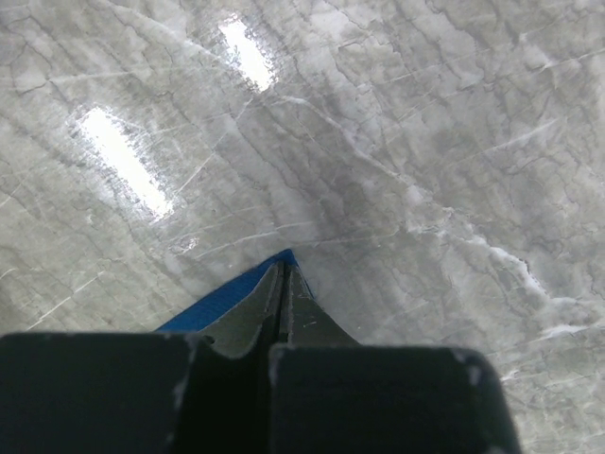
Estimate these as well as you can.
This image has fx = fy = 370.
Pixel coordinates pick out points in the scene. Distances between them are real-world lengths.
[request] If I drew a straight line from the spot at pixel 307,251 to the spot at pixel 285,110, how long would it be?
[reply] 6 centimetres.
[request] If I drew a straight line from the spot at pixel 379,293 to the spot at pixel 353,145, how long would it be?
[reply] 6 centimetres.
[request] If I drew a straight line from the spot at pixel 90,55 to the spot at pixel 297,320, how long would it be?
[reply] 12 centimetres.
[request] What's the camera's distance to the spot at pixel 90,55?
[reply] 13 centimetres.
